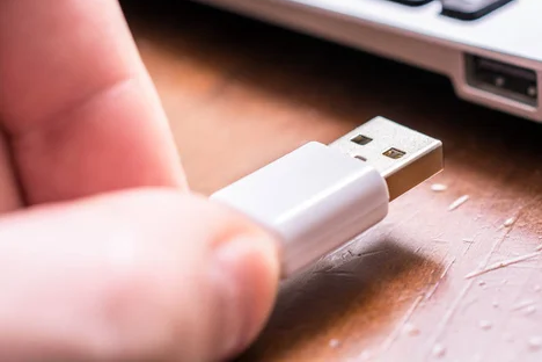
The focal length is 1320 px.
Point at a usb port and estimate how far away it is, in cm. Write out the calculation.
Pixel: (503, 79)
Edge pixels: (466, 65), (537, 92)
Size in the image = sqrt((537 - 466)**2 + (92 - 65)**2) = 76 px
Actual size ~ 1.3 cm
Depth = focal length * actual size / size in the image = 1320 * 1.3 / 76 = 22.6 cm
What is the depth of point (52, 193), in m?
0.19
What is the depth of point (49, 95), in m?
0.20
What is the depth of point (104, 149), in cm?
19.0
